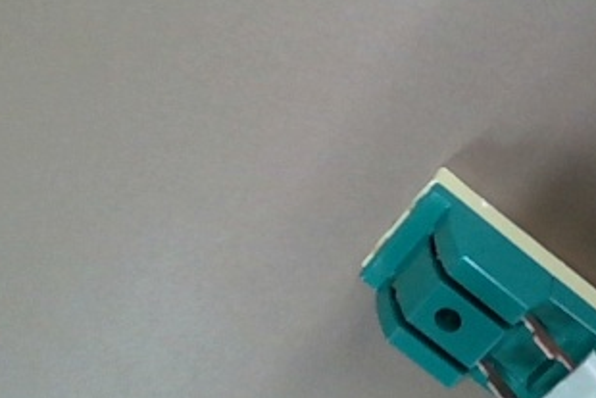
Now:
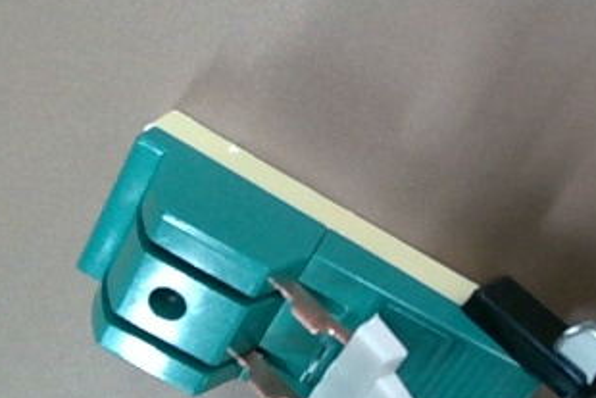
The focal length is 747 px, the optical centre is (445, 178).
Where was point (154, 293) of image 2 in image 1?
[440, 311]
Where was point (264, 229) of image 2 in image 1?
[519, 274]
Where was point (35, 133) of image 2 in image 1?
[332, 166]
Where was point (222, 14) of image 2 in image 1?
[497, 103]
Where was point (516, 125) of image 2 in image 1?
out of view
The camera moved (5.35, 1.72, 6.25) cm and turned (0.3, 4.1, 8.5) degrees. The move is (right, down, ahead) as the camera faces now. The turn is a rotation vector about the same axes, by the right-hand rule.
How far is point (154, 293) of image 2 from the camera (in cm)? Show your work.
In image 1: (440, 311)
Lens distortion: small
Corrected for the turn = (440, 311) rotated by (-0.3, -4.1, -8.5) degrees = (407, 319)
Disparity in x = 407 - 154 = 253 px
Pixels from centre = 407 - 445 = -38 px
Depth = (focal length * move right - pixels from centre * move ahead) / disparity = (747 * 5.35 - (-38) * 6.25) / 253 = (3996.45 - (-237.5)) / 253 = 4233.95 / 253 = 16.7 cm
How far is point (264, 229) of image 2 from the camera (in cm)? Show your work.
In image 1: (519, 274)
Lens distortion: small
Corrected for the turn = (519, 274) rotated by (-0.3, -4.1, -8.5) degrees = (479, 269)
Disparity in x = 479 - 264 = 215 px
Pixels from centre = 479 - 445 = 34 px
Depth = (focal length * move right - pixels from centre * move ahead) / disparity = (747 * 5.35 - 34 * 6.25) / 215 = (3996.45 - 212.5) / 215 = 3783.95 / 215 = 17.6 cm
